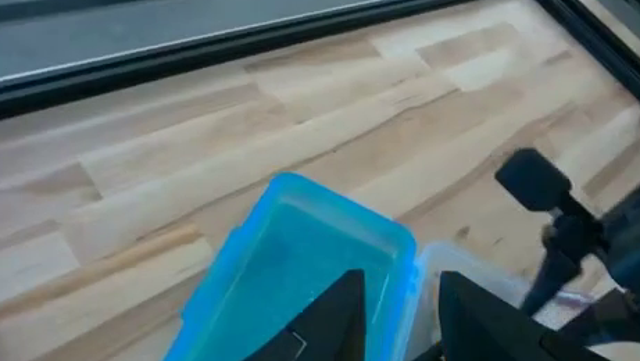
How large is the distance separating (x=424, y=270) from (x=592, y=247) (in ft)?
0.501

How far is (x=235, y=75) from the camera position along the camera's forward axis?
0.492 m

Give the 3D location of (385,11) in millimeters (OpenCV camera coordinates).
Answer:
(91, -231, 628)

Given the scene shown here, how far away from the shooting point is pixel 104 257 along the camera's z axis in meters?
0.345

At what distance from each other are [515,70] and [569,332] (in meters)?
0.462

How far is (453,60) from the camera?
0.608 meters

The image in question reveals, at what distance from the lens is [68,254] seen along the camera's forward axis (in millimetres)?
341

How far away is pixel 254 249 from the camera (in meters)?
0.382

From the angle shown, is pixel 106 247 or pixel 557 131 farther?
pixel 557 131

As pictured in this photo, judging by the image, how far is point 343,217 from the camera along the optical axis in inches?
15.96

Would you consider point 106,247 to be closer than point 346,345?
No

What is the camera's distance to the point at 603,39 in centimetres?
74.4

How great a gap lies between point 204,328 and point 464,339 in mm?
291

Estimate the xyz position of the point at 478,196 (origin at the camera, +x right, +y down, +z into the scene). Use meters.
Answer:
(0.171, 0.017, 0.470)

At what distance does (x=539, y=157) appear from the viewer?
0.256 meters

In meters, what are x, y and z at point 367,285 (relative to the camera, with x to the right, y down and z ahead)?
(0.041, 0.090, 0.380)

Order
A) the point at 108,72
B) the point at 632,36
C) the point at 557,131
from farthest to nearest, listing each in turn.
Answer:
the point at 632,36 → the point at 557,131 → the point at 108,72

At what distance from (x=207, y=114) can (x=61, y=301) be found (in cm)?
20.5

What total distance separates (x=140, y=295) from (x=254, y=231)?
0.322 ft

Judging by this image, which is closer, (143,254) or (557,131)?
(143,254)

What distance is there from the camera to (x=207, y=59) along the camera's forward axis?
49.3 cm

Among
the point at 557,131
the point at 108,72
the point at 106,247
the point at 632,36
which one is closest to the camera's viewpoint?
the point at 106,247

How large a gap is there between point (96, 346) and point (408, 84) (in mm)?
426
